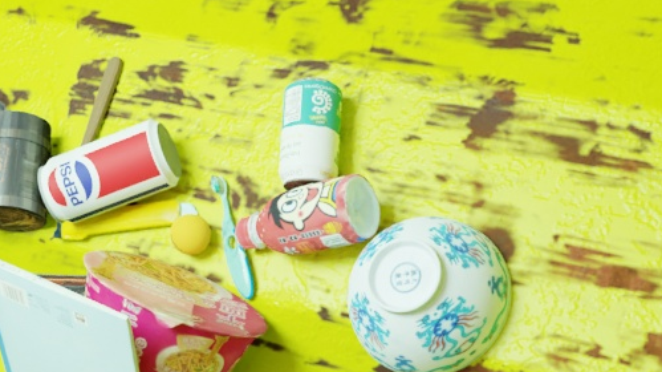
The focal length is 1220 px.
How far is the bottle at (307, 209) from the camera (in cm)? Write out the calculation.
Opposite edges: (236, 235), (379, 202)
Real size parallel to the image plane ≈ 13.5 cm
Size in pixels = √((379 − 236)² + (235 − 202)²) = 147 px
Distance = focal length × real size / size in pixels = 1220 × 13.5 / 147 = 112.0 cm
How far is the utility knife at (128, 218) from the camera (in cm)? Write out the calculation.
Opposite edges: (59, 230), (180, 211)
Real size parallel to the image plane ≈ 12.5 cm
Size in pixels = √((180 − 59)² + (230 − 211)²) = 122 px
Distance = focal length × real size / size in pixels = 1220 × 12.5 / 122 = 125.0 cm
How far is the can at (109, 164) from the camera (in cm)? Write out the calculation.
Opposite edges: (41, 196), (175, 147)
Real size parallel to the image plane ≈ 14.4 cm
Size in pixels = √((175 − 41)² + (196 − 147)²) = 143 px
Distance = focal length × real size / size in pixels = 1220 × 14.4 / 143 = 122.9 cm
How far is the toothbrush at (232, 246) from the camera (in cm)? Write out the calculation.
Opposite edges: (212, 175), (249, 299)
Real size parallel to the image plane ≈ 12.5 cm
Size in pixels = √((249 − 212)² + (299 − 175)²) = 129 px
Distance = focal length × real size / size in pixels = 1220 × 12.5 / 129 = 118.2 cm
